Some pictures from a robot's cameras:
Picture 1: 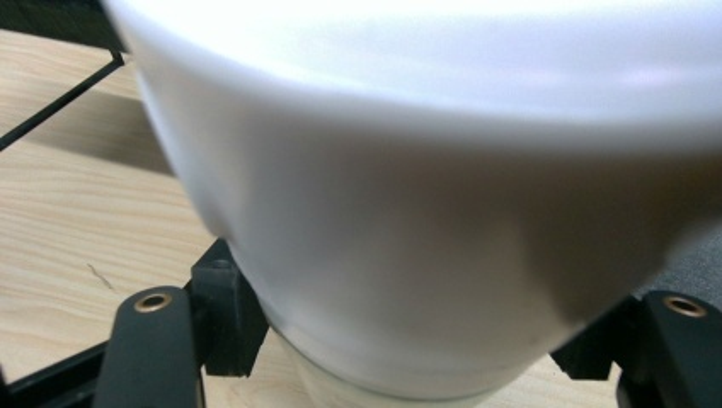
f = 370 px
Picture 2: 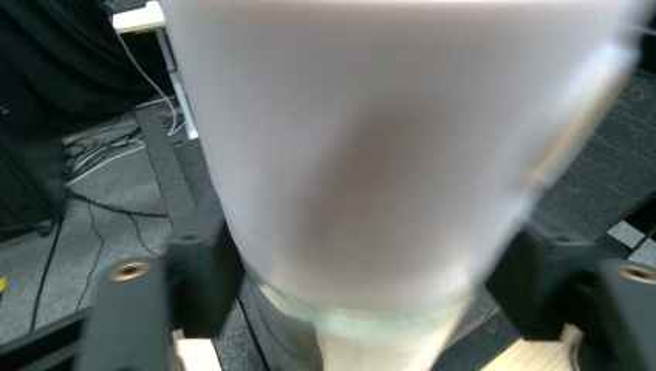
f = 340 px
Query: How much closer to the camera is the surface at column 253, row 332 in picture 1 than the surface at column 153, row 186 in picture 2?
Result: 1489 mm
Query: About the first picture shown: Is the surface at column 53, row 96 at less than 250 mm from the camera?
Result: nope
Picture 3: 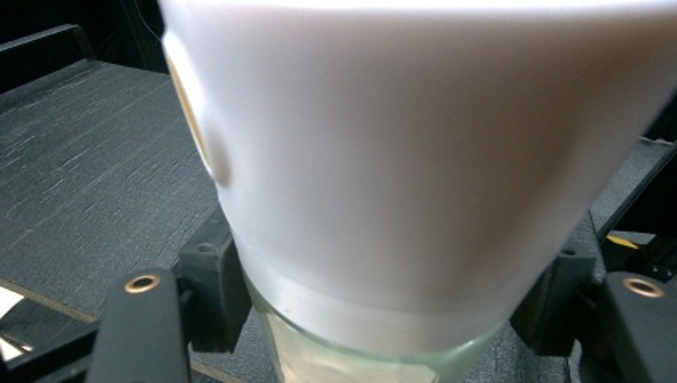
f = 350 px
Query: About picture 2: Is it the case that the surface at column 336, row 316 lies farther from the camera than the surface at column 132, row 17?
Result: nope
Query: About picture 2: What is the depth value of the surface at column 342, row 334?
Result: 73 mm
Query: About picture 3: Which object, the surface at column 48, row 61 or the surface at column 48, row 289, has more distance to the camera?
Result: the surface at column 48, row 61
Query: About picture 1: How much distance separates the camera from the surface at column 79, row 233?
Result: 243 mm
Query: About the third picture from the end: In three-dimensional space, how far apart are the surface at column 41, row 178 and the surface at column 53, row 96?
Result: 119 mm
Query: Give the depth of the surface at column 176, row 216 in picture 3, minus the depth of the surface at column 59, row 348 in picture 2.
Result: 118 mm
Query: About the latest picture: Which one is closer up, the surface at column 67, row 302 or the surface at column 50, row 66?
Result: the surface at column 67, row 302
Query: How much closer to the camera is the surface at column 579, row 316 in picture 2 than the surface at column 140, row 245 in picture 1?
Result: 170 mm
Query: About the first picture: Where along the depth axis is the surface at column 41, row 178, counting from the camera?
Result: 276 mm
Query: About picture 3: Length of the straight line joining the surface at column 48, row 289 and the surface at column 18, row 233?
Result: 45 mm
